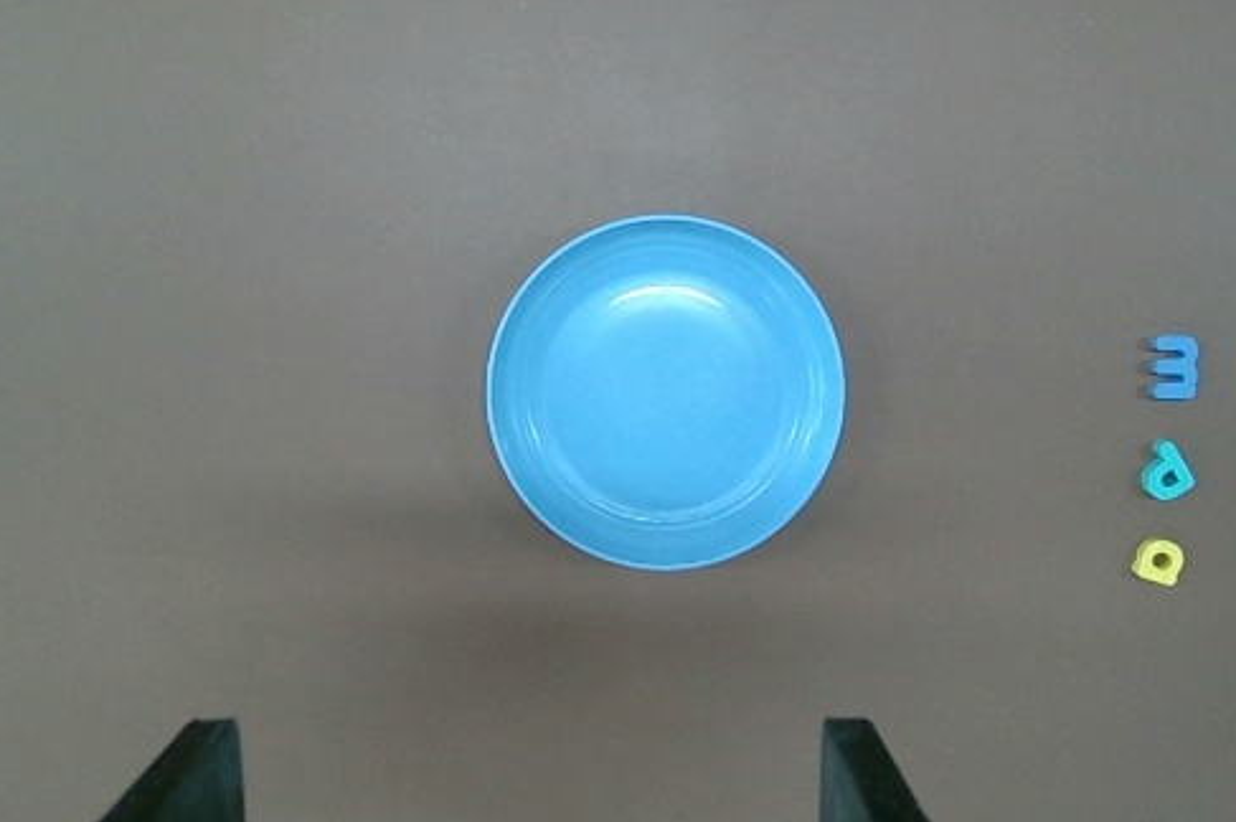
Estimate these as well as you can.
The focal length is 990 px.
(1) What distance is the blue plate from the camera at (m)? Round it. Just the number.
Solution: 0.56
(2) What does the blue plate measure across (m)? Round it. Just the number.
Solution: 0.20
